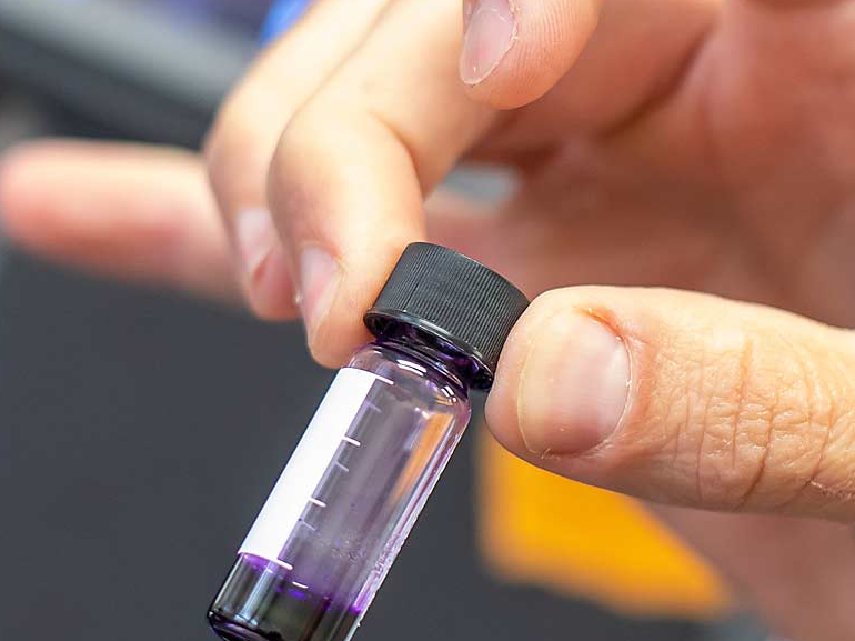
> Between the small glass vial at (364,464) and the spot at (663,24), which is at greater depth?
The spot at (663,24).
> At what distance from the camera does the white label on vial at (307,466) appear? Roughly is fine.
Approximately 23 cm.
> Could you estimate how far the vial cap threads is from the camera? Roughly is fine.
Approximately 23 cm.
